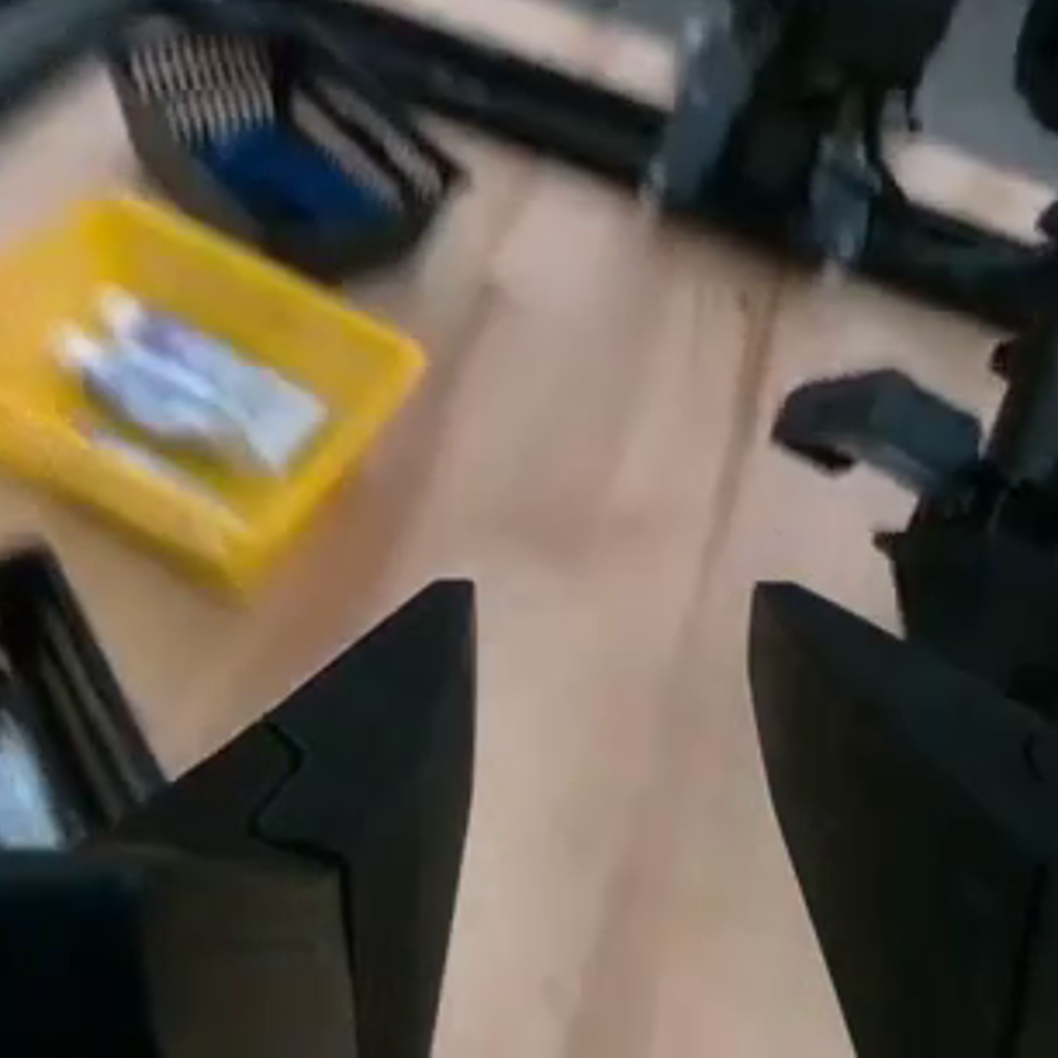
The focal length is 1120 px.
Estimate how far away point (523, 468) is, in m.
0.471
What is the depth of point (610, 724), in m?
0.398
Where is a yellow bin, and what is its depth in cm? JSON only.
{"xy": [50, 447], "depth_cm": 37.4}
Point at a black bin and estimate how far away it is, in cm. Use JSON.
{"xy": [288, 157], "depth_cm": 56.0}
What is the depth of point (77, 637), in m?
0.318
